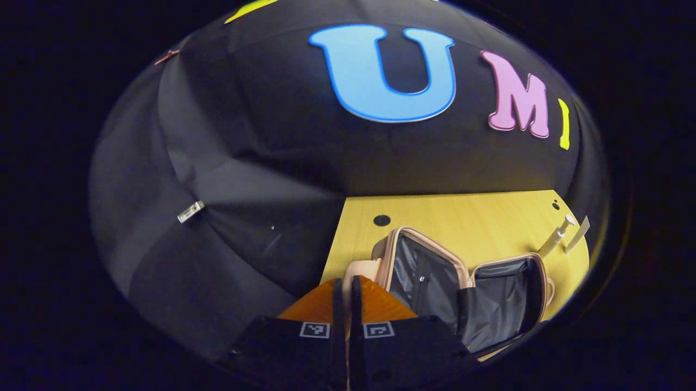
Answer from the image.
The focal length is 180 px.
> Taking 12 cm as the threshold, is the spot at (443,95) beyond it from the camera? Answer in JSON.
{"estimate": true}
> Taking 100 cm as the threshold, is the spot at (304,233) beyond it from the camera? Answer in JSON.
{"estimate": false}
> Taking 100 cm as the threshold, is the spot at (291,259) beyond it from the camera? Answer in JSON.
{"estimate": false}
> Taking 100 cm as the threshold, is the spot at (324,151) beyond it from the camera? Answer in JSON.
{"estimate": false}
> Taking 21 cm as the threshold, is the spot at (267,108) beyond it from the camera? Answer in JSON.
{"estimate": true}
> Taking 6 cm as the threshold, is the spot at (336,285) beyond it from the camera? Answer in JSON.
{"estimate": true}
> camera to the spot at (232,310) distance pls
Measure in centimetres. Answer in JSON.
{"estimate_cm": 34.3}
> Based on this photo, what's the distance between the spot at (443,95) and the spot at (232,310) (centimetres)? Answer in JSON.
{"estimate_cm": 89.1}
